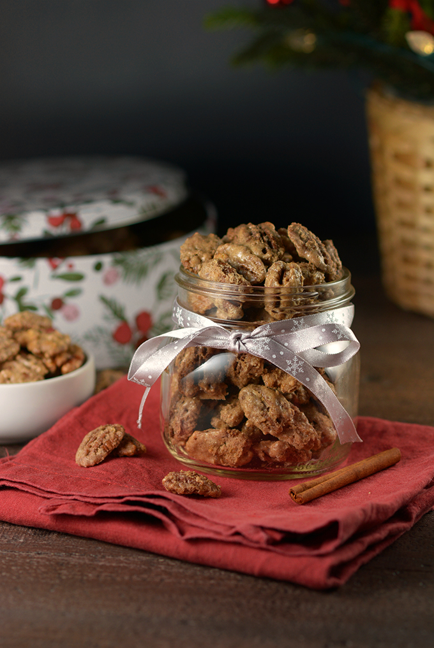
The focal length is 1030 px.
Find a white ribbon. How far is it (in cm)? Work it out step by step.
Location: (266, 345)
Opposite edges: (143, 343), (350, 357)
Size in pixels = sqrt((350 - 143)**2 + (357 - 343)**2) = 207 px
Real size ~ 10.1 cm
Distance = focal length * real size / size in pixels = 1030 * 10.1 / 207 = 50.3 cm
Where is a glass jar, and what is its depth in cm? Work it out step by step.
Location: (254, 388)
Opposite edges: (235, 476), (279, 288)
Size in pixels = sqrt((279 - 235)**2 + (476 - 288)**2) = 193 px
Real size ~ 9.4 cm
Distance = focal length * real size / size in pixels = 1030 * 9.4 / 193 = 50.2 cm
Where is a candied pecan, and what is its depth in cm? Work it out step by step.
Location: (277, 417)
Opposite edges: (240, 389), (317, 445)
Size in pixels = sqrt((317 - 240)**2 + (445 - 389)**2) = 95 px
Real size ~ 4.5 cm
Distance = focal length * real size / size in pixels = 1030 * 4.5 / 95 = 48.8 cm
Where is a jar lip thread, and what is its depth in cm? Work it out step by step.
Location: (250, 290)
Opposite edges: (176, 282), (349, 283)
Size in pixels = sqrt((349 - 176)**2 + (283 - 282)**2) = 173 px
Real size ~ 8.4 cm
Distance = focal length * real size / size in pixels = 1030 * 8.4 / 173 = 50.0 cm
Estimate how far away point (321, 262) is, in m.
0.50
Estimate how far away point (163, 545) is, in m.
0.45
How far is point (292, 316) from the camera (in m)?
0.50
